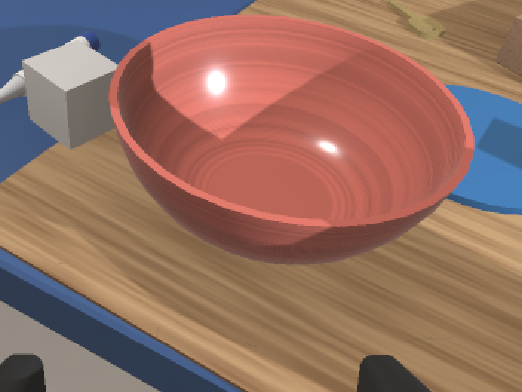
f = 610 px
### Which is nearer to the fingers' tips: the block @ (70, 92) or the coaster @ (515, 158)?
block

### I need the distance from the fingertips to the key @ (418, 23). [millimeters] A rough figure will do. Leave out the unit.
357

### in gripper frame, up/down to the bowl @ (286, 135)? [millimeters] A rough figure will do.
9 up

